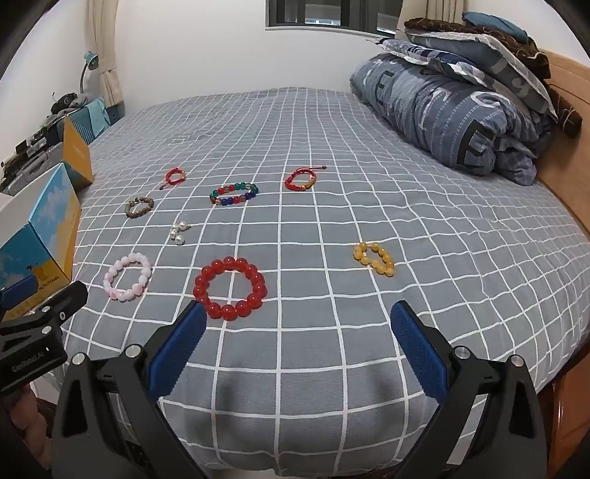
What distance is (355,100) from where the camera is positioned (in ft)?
3.11

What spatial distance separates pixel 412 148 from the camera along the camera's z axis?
588 mm

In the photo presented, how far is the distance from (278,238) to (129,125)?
3.963 feet

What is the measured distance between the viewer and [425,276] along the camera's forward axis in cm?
22.2

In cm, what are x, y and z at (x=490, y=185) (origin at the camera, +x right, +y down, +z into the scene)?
(47.7, -13.4, 39.3)

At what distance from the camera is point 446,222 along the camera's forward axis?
287 mm

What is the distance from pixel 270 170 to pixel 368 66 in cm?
86.2

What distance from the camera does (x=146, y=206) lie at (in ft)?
1.06

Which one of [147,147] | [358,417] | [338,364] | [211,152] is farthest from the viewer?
[147,147]

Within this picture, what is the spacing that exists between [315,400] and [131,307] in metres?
0.20

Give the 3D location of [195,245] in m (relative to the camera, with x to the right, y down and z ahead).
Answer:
(-0.121, 0.008, 0.259)

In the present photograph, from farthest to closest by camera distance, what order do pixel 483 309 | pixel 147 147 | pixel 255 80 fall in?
pixel 255 80 → pixel 147 147 → pixel 483 309

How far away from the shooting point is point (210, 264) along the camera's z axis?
0.24 metres

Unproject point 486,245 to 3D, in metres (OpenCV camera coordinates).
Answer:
(0.279, 0.009, 0.246)

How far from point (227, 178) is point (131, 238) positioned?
0.654ft

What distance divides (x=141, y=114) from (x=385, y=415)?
1.52 meters

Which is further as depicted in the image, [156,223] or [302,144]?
[302,144]

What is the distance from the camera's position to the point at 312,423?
4.75 inches

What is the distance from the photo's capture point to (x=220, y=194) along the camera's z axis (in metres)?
0.35

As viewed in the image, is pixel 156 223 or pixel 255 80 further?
pixel 255 80

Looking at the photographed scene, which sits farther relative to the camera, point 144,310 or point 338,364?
point 144,310

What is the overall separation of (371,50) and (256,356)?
4.506ft

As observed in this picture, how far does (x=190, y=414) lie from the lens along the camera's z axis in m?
0.12
